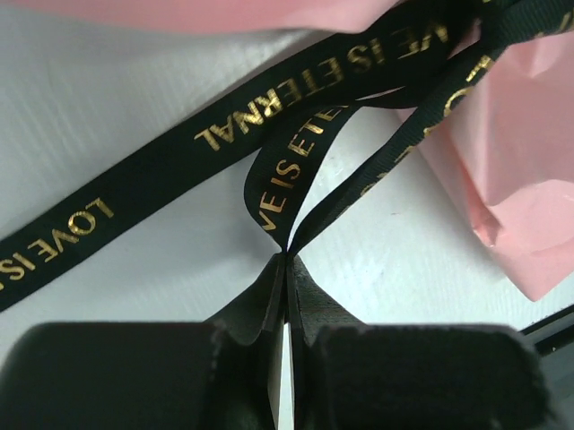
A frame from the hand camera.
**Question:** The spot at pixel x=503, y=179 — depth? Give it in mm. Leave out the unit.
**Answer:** 117

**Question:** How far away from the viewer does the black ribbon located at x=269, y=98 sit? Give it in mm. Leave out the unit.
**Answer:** 132

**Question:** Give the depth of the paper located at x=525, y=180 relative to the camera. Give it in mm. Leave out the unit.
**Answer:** 116

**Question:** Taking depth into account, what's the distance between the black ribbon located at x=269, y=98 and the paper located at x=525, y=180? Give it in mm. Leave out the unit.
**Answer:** 93

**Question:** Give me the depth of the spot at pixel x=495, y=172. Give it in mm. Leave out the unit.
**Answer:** 117

